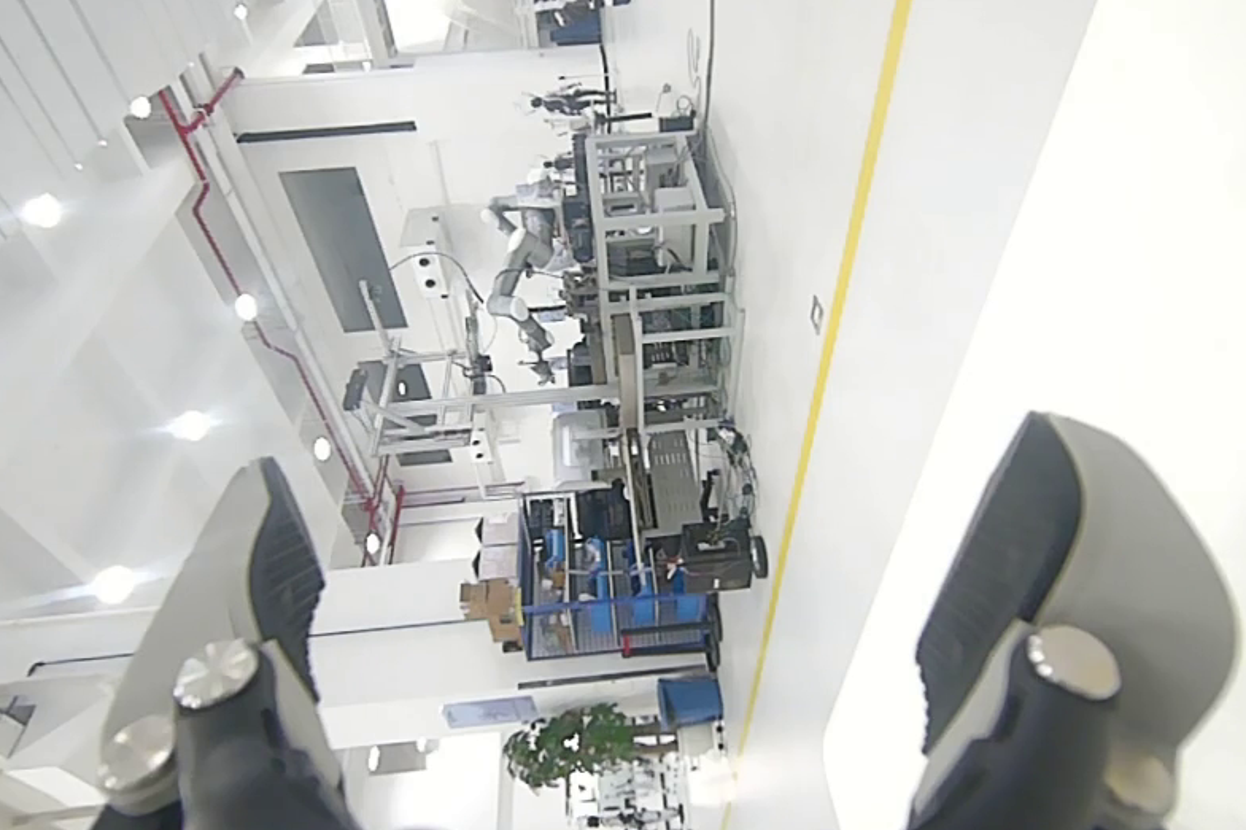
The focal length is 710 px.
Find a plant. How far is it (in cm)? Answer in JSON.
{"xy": [590, 736], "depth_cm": 601.8}
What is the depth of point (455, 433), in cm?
495.7
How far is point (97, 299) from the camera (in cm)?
403.1
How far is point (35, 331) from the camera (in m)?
3.739
